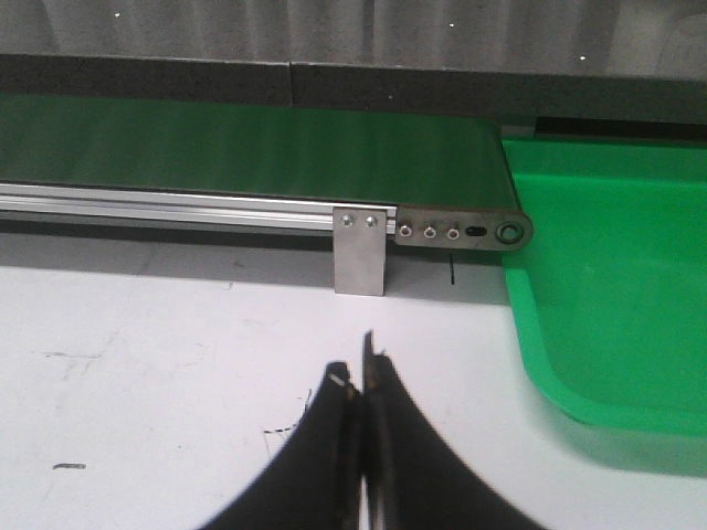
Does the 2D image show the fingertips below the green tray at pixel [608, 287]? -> Yes
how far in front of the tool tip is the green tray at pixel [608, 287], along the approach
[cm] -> ~25.0 cm
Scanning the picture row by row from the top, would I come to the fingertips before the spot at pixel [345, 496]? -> Yes
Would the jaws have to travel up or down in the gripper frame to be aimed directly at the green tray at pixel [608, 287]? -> Down
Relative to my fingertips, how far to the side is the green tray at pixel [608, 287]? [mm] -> Right 174 mm
